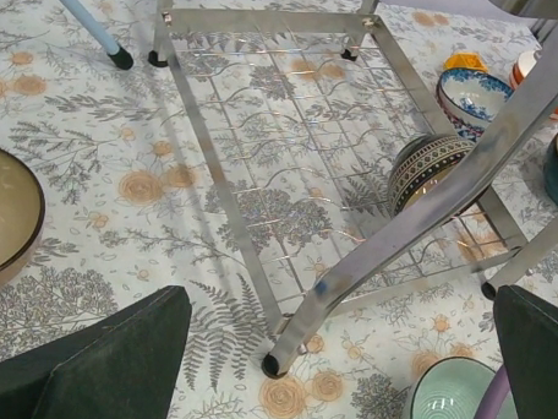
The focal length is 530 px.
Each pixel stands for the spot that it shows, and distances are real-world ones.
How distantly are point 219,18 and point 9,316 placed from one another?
37.1 cm

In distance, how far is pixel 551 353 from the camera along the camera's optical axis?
3.98 inches

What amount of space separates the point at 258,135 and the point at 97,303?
0.841 ft

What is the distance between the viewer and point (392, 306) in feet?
1.682

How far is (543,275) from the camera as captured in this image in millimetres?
590

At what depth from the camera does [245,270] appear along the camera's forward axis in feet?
1.638

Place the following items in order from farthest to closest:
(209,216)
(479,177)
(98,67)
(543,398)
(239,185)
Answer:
(98,67) > (239,185) > (209,216) > (479,177) > (543,398)

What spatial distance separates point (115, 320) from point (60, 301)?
35.5 centimetres

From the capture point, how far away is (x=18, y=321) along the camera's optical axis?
0.426 meters

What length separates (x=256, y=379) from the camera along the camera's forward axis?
0.440 meters

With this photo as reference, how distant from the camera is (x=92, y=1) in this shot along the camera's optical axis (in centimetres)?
66.4

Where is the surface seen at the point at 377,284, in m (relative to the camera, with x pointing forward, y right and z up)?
(0.524, 0.101, -0.076)

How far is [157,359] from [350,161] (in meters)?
0.512

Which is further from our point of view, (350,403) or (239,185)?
(239,185)

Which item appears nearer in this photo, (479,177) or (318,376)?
(479,177)

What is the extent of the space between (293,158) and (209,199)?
114 millimetres

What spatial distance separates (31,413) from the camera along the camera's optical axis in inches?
3.12

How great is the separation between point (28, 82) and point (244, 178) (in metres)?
0.233

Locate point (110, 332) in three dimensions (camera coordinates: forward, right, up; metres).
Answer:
(0.107, -0.032, -0.024)

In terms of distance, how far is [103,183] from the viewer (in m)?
0.518

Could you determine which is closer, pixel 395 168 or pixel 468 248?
pixel 395 168

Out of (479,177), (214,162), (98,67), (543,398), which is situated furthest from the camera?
(98,67)

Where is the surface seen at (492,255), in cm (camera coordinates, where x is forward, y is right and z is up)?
(55.0, 23.4, -5.0)
